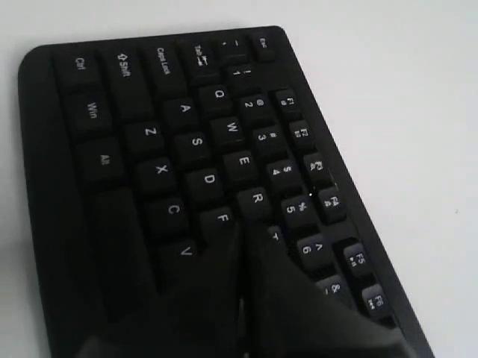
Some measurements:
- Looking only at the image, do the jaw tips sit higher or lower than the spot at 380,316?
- higher
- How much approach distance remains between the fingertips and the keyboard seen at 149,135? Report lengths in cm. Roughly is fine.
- 6 centimetres
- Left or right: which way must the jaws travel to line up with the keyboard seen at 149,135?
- left
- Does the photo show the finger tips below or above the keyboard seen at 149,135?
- below
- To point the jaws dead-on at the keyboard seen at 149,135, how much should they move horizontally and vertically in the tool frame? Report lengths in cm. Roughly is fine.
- left 4 centimetres; up 3 centimetres
